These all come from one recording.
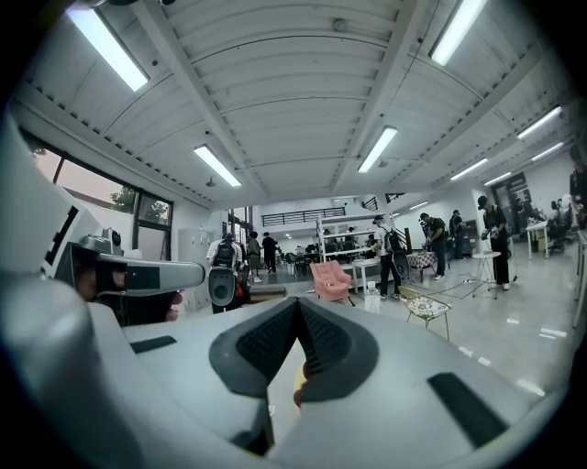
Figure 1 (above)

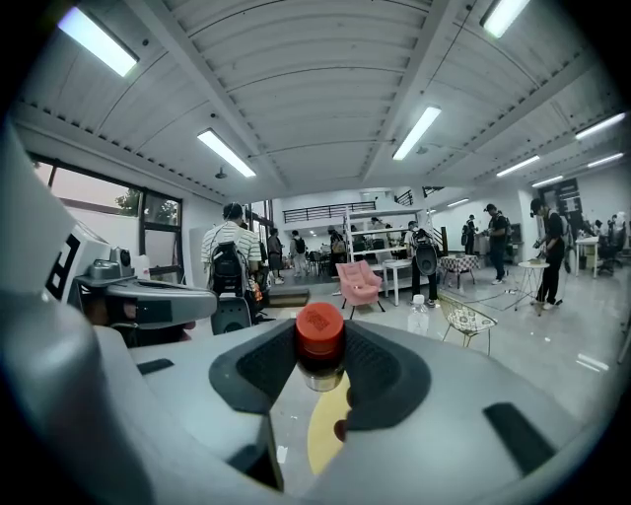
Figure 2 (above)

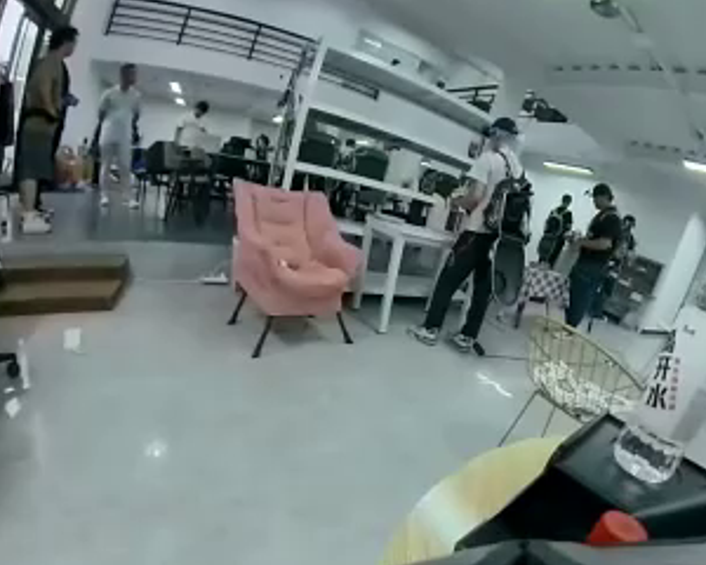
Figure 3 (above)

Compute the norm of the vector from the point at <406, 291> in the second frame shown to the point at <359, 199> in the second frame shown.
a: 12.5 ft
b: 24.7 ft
a
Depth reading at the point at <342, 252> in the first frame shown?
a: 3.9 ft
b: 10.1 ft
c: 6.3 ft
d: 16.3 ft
b
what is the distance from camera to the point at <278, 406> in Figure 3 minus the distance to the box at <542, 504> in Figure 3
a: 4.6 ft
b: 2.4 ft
a
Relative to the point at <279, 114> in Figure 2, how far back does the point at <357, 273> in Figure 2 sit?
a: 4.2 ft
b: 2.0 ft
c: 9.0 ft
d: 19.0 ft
a
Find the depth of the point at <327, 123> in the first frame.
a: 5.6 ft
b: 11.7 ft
a
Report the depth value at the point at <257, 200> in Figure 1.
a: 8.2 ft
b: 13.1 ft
b
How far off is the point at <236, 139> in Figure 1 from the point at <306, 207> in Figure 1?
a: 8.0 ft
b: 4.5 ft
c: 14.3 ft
c
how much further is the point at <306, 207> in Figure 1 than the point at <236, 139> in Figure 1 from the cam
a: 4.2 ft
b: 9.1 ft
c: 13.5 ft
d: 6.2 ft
c
